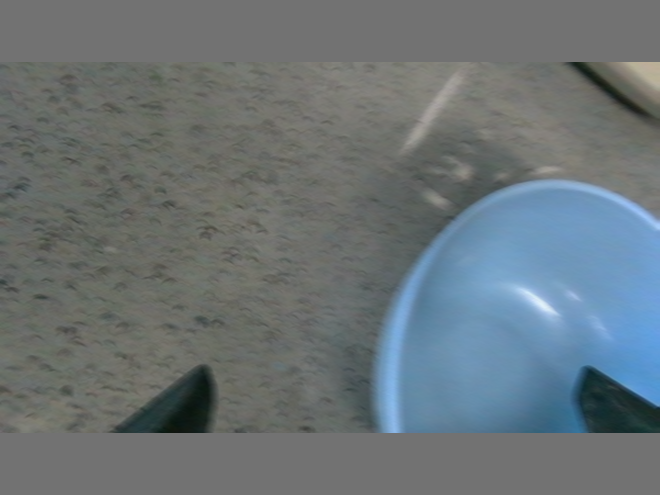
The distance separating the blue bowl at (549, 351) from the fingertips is 10.9 centimetres.
